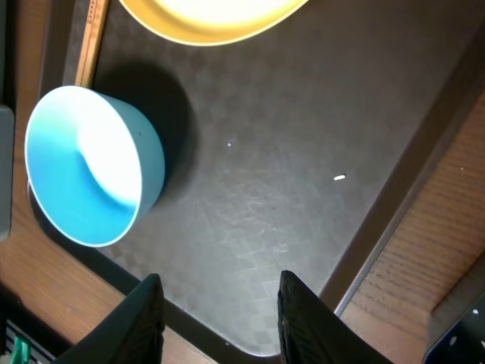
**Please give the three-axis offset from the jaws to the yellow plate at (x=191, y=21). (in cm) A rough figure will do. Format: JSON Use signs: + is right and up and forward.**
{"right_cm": -2, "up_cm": 8, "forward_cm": 18}

